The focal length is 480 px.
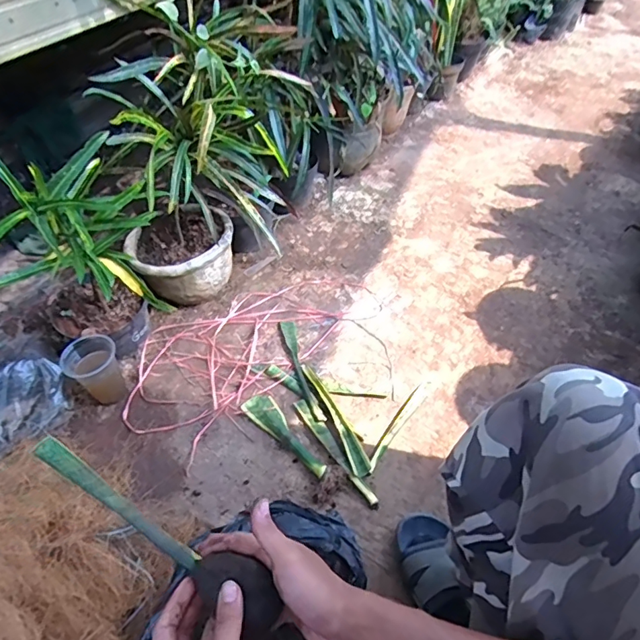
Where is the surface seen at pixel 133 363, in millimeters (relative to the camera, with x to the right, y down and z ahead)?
(-364, 84, 938)

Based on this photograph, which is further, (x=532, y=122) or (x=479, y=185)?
(x=532, y=122)

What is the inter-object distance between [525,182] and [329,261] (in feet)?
2.155

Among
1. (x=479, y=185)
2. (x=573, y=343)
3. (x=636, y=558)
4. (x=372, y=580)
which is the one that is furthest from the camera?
(x=479, y=185)

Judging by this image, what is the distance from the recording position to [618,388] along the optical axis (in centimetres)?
39.5

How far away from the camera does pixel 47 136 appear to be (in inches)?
50.43

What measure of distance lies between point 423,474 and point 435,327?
13.23 inches

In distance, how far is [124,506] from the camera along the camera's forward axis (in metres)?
0.442

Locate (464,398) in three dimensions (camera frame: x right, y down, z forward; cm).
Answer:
(27.6, 14.9, 91.7)

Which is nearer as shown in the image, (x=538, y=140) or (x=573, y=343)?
(x=573, y=343)

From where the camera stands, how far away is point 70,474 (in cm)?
45.5

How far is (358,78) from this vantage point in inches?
43.97

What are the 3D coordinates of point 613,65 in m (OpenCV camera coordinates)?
(1.148, -0.996, 1.885)

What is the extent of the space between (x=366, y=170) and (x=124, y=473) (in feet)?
3.358

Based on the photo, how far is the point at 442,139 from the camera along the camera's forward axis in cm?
153.3

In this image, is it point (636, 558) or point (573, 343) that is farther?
point (573, 343)

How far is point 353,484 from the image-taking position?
2.602ft

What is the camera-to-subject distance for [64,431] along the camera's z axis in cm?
83.2

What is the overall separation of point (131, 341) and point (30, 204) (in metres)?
0.299

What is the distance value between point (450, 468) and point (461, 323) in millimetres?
635

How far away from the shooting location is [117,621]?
65.0 centimetres

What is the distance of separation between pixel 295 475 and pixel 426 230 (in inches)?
28.26

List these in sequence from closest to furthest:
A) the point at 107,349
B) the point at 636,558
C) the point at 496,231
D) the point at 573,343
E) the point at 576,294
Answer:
the point at 636,558, the point at 107,349, the point at 573,343, the point at 576,294, the point at 496,231
